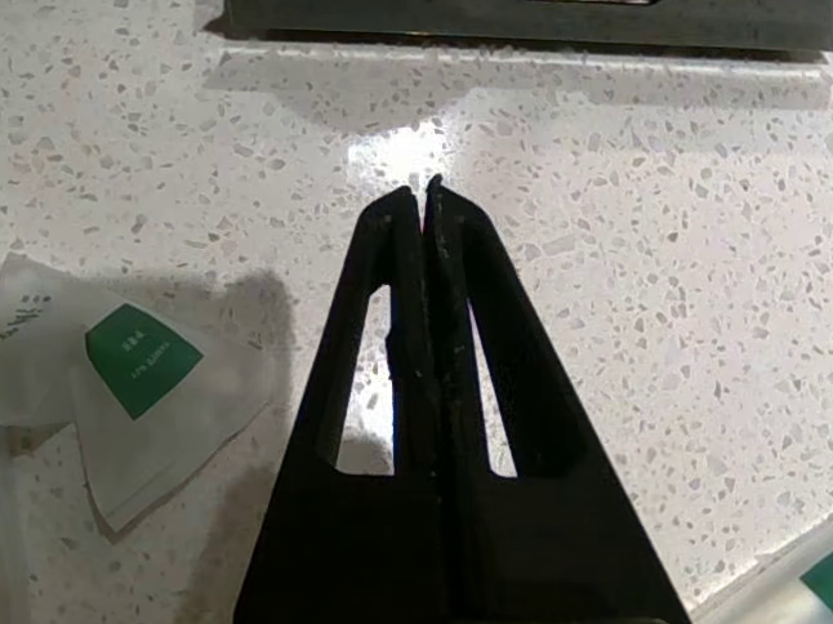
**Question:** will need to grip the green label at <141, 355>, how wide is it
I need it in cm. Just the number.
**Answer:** 2.7

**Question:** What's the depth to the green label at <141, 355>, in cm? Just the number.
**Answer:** 23.3

